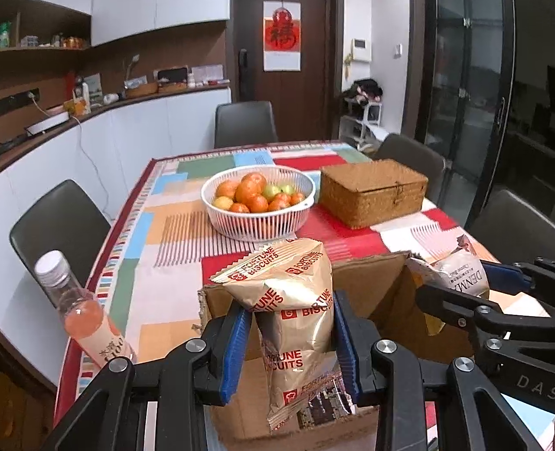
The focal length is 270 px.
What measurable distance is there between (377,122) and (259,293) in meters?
2.34

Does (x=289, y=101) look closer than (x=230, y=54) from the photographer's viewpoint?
No

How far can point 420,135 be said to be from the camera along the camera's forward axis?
1745mm

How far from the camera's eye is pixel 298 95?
2.27 meters

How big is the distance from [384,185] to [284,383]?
546mm

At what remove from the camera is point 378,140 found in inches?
77.45

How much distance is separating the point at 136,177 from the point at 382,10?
245.2 centimetres

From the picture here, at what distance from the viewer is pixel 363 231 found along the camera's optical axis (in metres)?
0.57

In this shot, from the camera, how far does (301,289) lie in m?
0.10

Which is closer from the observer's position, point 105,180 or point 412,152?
point 412,152

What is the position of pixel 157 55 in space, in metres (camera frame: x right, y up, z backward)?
(-0.962, 1.334, -1.629)

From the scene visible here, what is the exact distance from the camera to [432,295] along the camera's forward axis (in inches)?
4.92

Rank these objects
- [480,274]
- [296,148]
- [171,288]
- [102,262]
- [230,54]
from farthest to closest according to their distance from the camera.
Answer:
[230,54] → [296,148] → [102,262] → [171,288] → [480,274]

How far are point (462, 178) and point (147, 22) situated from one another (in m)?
2.38

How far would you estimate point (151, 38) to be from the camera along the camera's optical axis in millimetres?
1532

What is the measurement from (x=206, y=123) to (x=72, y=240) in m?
1.40

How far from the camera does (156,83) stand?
165.9 cm

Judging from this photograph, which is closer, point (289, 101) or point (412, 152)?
point (412, 152)

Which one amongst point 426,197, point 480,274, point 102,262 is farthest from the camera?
point 426,197

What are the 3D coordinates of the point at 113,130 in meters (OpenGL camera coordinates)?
(-1.188, 0.686, -1.576)

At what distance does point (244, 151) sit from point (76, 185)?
67.8cm

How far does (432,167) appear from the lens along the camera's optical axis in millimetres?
738

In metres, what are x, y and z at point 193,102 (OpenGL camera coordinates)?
(-0.602, 0.870, -1.686)
